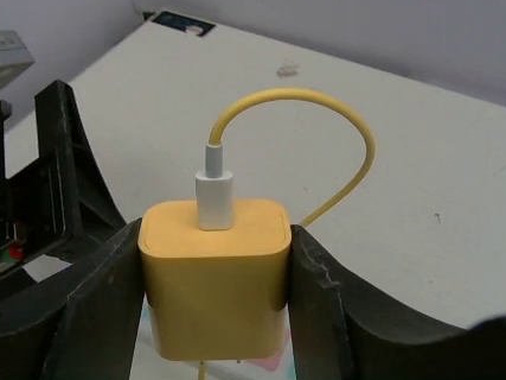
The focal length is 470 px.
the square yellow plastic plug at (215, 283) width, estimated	0.039 meters.
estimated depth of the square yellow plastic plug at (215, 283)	0.125 meters.
